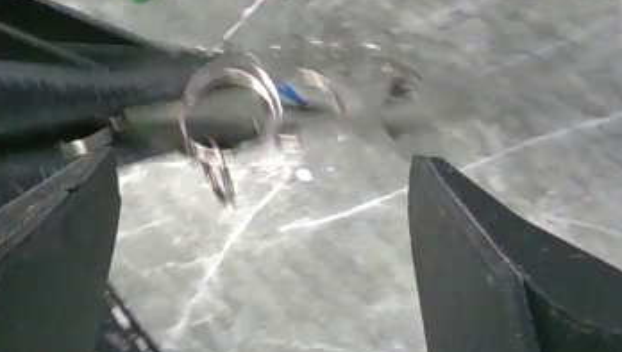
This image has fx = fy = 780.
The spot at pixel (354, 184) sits 41 cm from the camera.
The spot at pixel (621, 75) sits 36 cm from the camera.
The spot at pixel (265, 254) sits 43 cm from the camera.
